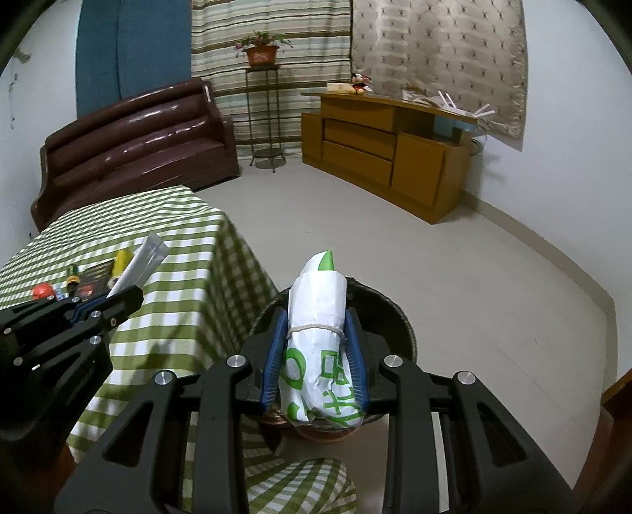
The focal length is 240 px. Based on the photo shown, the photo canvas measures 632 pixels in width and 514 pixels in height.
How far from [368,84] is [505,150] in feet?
3.649

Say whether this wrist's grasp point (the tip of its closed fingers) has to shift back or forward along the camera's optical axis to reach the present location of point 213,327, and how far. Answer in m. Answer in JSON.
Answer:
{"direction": "forward", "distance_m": 0.089}

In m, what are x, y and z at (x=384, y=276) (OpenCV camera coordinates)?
(0.301, 0.092, 1.057)

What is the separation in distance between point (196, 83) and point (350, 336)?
2.583m

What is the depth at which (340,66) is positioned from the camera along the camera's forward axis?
70.53 inches

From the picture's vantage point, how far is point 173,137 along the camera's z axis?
1.702 m

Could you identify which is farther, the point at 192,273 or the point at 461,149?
the point at 461,149

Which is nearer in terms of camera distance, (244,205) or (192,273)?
(192,273)

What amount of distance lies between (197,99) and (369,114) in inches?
64.79

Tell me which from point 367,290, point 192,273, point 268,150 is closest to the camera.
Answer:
point 192,273

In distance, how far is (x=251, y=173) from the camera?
2009 mm

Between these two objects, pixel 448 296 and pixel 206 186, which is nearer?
pixel 448 296

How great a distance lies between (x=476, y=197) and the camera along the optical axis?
4.841 feet

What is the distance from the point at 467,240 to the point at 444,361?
2.746ft

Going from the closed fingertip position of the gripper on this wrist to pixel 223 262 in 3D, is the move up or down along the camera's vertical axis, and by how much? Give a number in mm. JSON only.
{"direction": "up", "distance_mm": 26}

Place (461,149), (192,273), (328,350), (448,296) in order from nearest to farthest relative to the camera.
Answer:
(328,350), (192,273), (448,296), (461,149)

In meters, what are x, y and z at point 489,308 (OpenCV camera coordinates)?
(0.777, 0.239, 0.882)

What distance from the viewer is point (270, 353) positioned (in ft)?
0.274

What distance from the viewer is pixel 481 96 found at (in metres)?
1.059

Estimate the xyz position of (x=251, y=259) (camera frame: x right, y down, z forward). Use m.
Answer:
(-0.108, 0.006, 0.394)

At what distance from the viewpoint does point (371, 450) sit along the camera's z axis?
0.516 meters

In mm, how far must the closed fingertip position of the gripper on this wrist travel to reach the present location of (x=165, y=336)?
137

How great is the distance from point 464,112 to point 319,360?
1594 mm

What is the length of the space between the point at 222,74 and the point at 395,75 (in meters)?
1.607

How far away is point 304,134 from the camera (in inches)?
76.06

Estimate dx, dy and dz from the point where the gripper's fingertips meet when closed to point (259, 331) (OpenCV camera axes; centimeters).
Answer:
(-7.8, 6.7, 18.8)

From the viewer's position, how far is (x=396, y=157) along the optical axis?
52.44 inches
